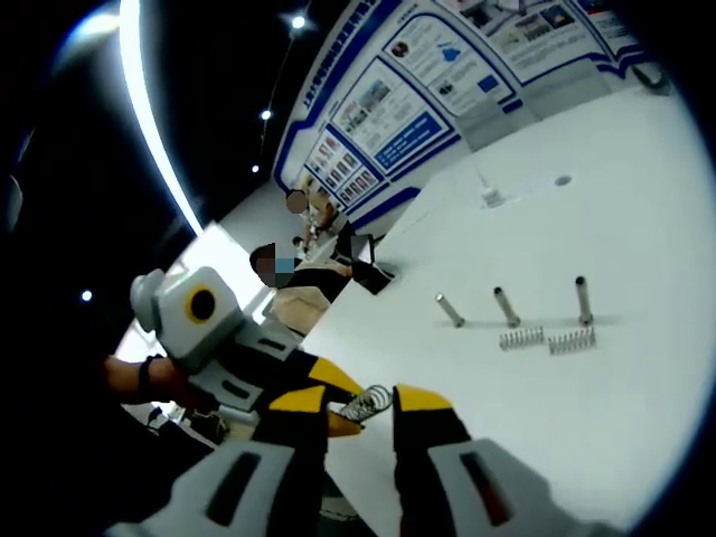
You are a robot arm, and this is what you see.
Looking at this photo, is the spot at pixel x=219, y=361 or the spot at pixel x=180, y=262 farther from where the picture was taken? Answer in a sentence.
The spot at pixel x=180, y=262 lies farther out.
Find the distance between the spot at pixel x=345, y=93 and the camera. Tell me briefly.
2.02 m from the camera.
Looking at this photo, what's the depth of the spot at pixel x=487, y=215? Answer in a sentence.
I'd say 0.44 m.
